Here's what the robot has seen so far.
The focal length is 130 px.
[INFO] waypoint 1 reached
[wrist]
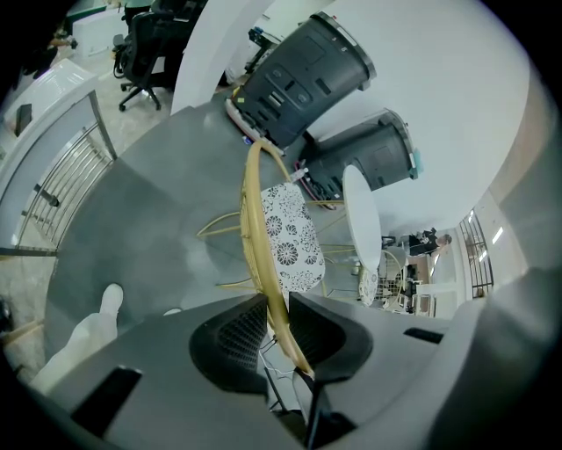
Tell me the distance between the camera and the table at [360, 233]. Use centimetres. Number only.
43.9
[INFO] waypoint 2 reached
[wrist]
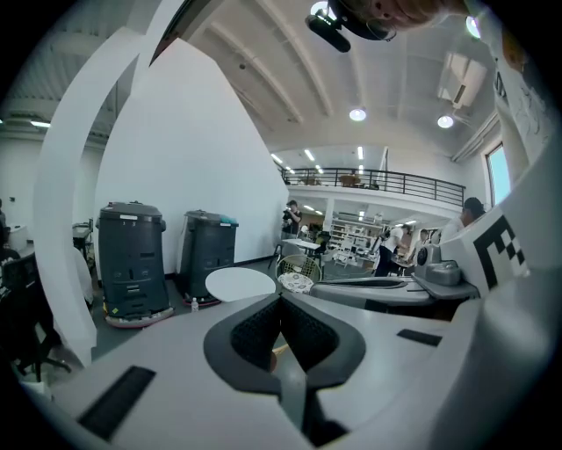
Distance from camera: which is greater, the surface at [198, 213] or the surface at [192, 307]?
surface at [198, 213]
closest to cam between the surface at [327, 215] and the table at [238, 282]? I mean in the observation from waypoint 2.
table at [238, 282]
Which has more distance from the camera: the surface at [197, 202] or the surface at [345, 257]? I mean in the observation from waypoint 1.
surface at [345, 257]
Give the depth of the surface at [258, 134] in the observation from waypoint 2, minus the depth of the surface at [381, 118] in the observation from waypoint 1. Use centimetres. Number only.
180.4
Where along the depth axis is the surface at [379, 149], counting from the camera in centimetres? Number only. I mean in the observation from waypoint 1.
77.4
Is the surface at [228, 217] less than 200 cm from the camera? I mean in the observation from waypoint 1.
yes
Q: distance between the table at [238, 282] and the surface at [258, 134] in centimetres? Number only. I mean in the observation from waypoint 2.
285.5
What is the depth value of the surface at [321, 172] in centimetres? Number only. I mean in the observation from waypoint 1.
113.1
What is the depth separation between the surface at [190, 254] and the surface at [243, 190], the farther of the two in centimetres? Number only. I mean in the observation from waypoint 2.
123.9
